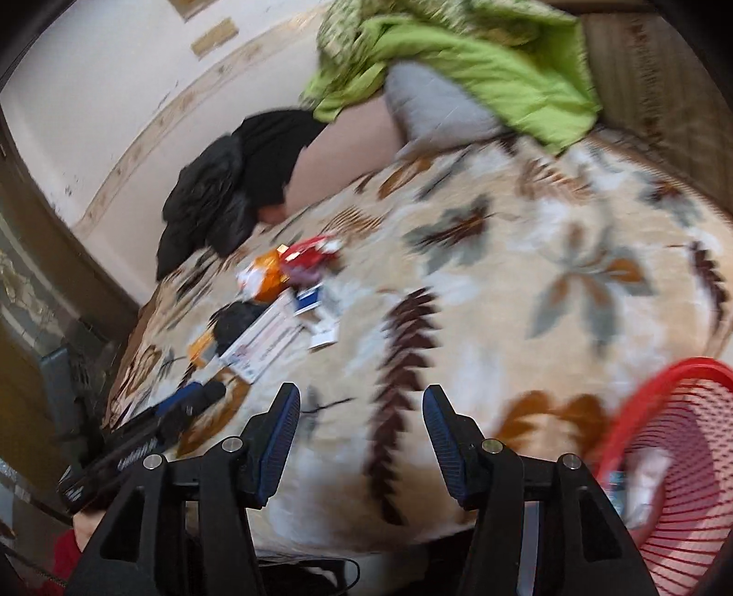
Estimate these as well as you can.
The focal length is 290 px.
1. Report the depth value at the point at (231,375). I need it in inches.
14.0 inches
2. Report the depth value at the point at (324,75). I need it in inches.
25.3 inches
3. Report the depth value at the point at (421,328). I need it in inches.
10.5 inches
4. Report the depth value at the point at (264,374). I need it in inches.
12.8 inches
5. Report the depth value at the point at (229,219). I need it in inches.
27.3 inches
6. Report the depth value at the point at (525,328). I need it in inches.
8.4 inches
